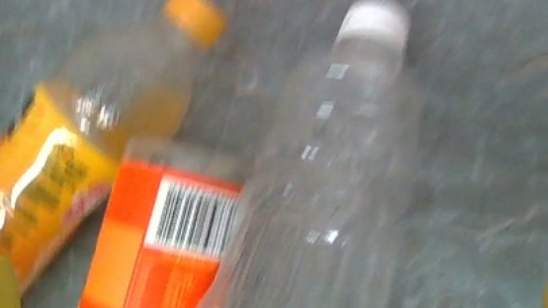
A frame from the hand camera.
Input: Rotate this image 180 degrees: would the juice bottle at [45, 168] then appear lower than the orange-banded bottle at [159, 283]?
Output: Yes
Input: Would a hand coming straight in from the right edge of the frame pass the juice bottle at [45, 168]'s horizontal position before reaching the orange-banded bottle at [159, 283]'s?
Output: No
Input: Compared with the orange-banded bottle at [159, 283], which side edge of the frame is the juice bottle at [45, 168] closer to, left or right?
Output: Left
